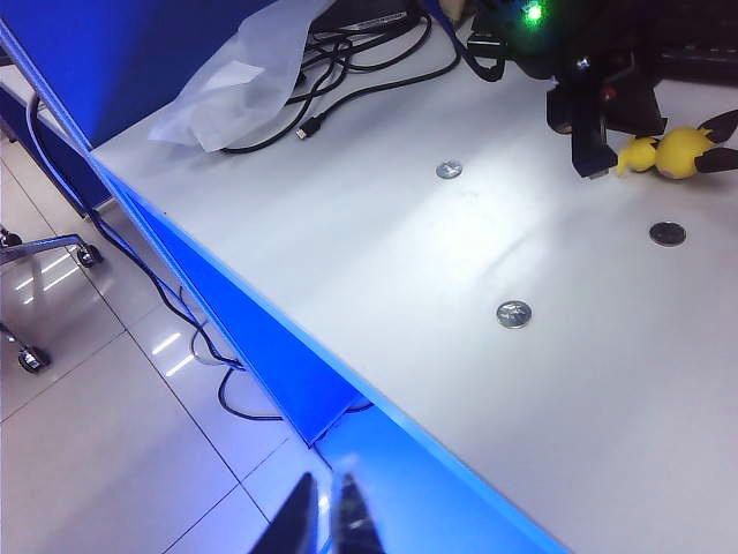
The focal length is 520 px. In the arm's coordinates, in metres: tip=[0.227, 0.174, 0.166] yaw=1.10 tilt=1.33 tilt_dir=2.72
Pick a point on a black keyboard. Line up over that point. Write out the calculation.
Black keyboard: at (695, 34)
Spot straight below the gripper: below the image
Offset right in the image ~ 0.215 m
Offset up in the image ~ 0.351 m
Image right, in the arm's axes = (cos(yaw), sin(yaw)) = (cos(1.10), sin(1.10)) = (0.454, 0.891)
Image up, in the arm's axes = (-sin(yaw), cos(yaw)) = (-0.891, 0.454)
Move = offset right * image right + offset up * image up = 0.215 * (0.454, 0.891) + 0.351 * (-0.891, 0.454) = (-0.215, 0.351) m
Target = tip + move = (0.227, 0.174) + (-0.215, 0.351) = (0.012, 0.525) m
Length of the move = sqrt((-0.215)**2 + 0.351**2) = 0.412 m
Lined up before the move (within 0.02 m)? 0.412 >= 0.02, so no
